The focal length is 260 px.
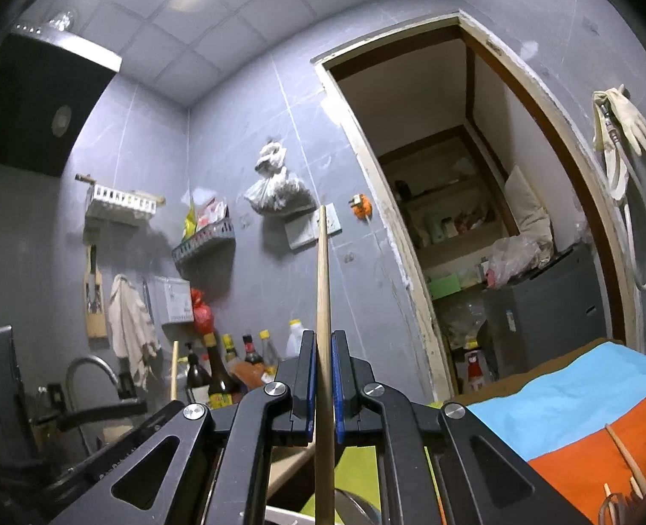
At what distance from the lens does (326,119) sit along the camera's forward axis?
32.25 inches

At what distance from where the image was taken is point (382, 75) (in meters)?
1.35

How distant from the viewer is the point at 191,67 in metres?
0.96

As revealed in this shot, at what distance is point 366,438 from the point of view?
2.52 inches

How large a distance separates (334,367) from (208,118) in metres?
1.42

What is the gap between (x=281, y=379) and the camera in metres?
0.08

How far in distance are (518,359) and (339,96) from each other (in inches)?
51.58

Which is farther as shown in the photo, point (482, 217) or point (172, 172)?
point (482, 217)

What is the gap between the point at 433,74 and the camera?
1360 mm

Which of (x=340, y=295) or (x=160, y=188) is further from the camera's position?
(x=160, y=188)

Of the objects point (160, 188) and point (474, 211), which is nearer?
point (160, 188)

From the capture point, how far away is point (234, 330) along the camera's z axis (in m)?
0.87

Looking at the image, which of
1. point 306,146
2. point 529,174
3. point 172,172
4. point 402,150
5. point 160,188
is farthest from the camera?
point 402,150

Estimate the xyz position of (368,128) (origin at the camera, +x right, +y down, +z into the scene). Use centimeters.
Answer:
(36.2, -106.3, 187.4)

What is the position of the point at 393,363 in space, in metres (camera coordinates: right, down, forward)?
(0.190, 0.270, 0.653)

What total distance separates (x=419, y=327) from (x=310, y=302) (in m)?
0.32

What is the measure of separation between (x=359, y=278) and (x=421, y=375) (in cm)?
32.0

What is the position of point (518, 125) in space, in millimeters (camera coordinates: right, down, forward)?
(1043, -737, 963)

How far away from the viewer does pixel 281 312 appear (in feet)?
2.63

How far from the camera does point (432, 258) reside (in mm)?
1862

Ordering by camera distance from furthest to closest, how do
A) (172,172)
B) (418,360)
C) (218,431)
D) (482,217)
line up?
(482,217), (172,172), (418,360), (218,431)

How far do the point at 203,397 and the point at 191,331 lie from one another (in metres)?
0.28

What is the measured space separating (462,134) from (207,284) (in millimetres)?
2090
